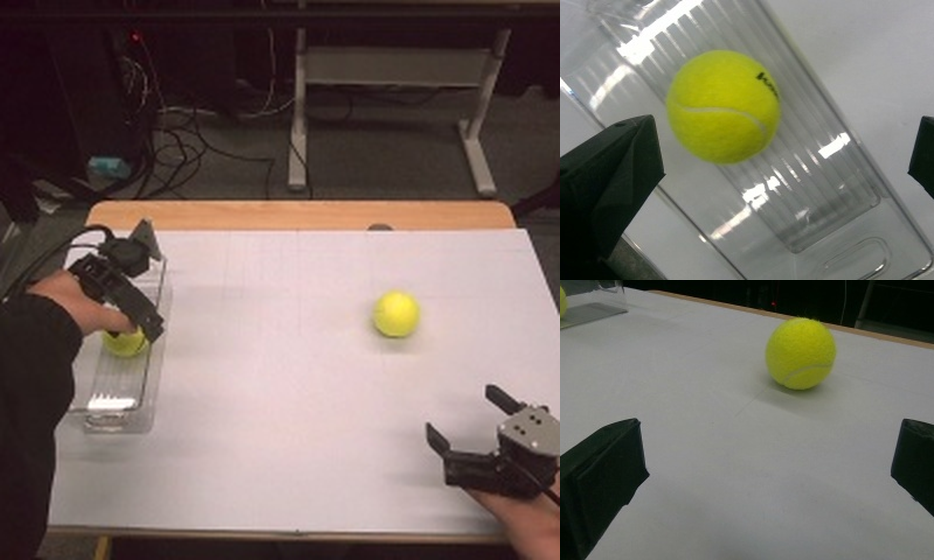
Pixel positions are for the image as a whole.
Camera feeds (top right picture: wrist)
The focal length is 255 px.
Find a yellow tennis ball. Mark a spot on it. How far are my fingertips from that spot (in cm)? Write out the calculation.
Where the fingertips would meet: at (786, 129), depth ~ 10.8 cm
Yellow tennis ball: at (722, 106), depth ~ 12.7 cm
Ahead = object depth - fingertip depth = 12.7 - 10.8 = 1.9 cm
Right of the fingertips ~ -3.1 cm
Down from the fingertips ~ -1.2 cm
Distance = sqrt(ahead**2 + right**2 + down**2) = sqrt(1.9**2 + (-3.1)**2 + (-1.2)**2) = 3.8 cm
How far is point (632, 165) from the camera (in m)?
0.07
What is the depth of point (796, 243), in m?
0.22
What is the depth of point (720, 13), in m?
0.17
